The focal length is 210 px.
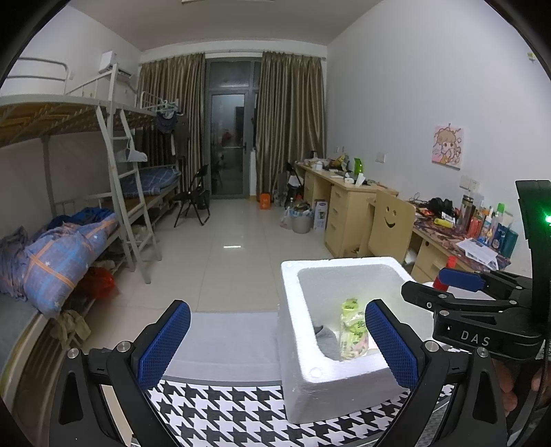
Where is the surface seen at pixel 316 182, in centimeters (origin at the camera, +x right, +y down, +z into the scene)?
(47.3, -68.3, 244.9)

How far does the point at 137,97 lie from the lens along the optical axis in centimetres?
245.6

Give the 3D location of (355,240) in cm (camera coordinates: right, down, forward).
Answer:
(70.7, 0.7, 182.5)

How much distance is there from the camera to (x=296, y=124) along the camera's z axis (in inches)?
125.60

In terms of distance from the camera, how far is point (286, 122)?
3181mm

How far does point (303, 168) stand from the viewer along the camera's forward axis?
2.92 metres

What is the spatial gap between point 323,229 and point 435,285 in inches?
93.98

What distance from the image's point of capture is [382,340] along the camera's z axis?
3.26 inches

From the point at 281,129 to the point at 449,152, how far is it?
272.1 cm

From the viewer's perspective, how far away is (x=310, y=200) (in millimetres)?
2655

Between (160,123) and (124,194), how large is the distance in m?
1.03

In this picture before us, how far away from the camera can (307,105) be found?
3.06m

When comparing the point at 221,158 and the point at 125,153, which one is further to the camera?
the point at 221,158

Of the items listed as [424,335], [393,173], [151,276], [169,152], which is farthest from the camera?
[169,152]

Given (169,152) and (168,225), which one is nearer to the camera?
(168,225)

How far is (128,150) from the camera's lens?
52.69 inches

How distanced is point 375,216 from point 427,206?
42.3 cm
